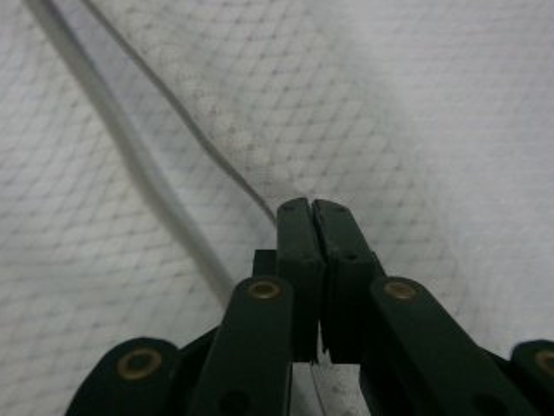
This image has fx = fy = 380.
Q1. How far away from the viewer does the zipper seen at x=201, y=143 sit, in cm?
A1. About 13.2 centimetres

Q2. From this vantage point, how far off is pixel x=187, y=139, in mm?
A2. About 140 millimetres

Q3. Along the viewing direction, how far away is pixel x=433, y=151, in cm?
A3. About 14.3 centimetres

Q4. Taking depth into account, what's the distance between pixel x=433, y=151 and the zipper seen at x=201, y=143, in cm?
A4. About 8.7 centimetres

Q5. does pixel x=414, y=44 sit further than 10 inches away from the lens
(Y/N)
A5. N

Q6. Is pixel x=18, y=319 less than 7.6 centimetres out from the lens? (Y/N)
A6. N

